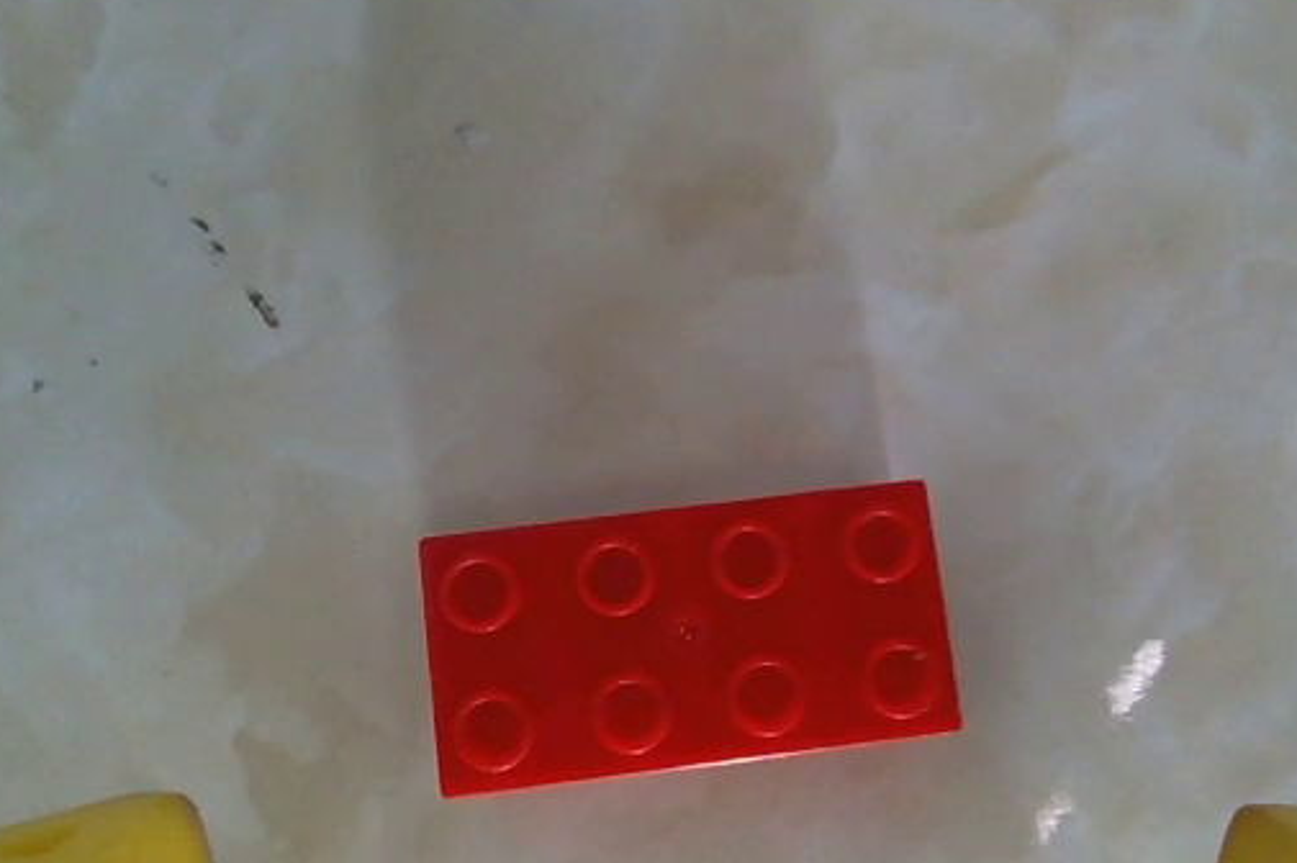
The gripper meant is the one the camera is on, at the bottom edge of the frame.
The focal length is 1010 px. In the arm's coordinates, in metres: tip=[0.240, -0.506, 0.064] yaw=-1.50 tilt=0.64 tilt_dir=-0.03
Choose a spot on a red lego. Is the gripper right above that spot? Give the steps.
Red lego: at (702, 635)
Going straight down, the gripper lands at: (689, 794)
Offset right in the picture ≈ 0.000 m
Offset up in the picture ≈ 0.021 m
Picture right, in the arm's axes = (cos(yaw), sin(yaw)) = (cos(-1.50), sin(-1.50)) = (0.071, -0.997)
Picture up, in the arm's axes = (-sin(yaw), cos(yaw)) = (0.997, 0.071)
Move = offset right × picture right + offset up × picture up = 0.000 × (0.071, -0.997) + 0.021 × (0.997, 0.071) = (0.021, 0.001) m
Goal = tip + move = (0.240, -0.506) + (0.021, 0.001) = (0.261, -0.505) m
Distance to move = √(0.021² + 0.001²) = 0.021 m
Lined up (within 0.02 m)? 0.021 ≥ 0.02, so no
